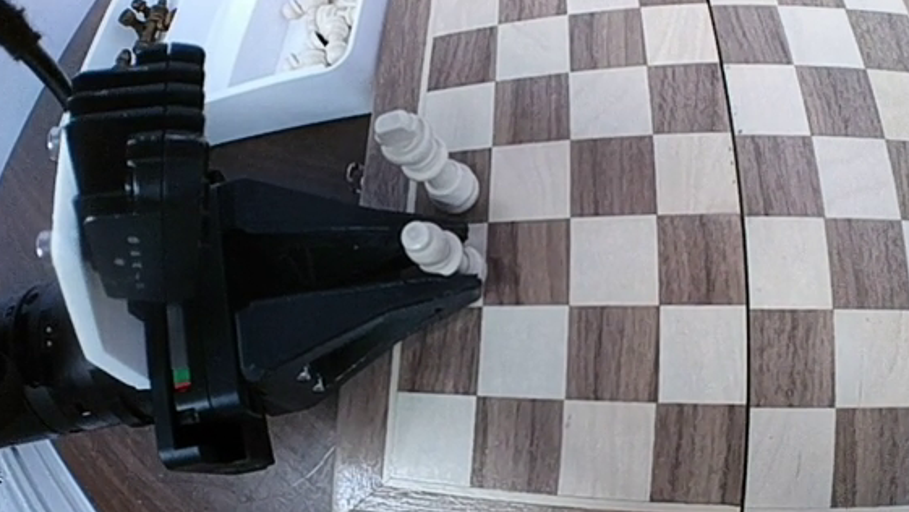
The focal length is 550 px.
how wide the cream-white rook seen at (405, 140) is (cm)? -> 1.5
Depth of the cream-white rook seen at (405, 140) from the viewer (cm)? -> 15.3
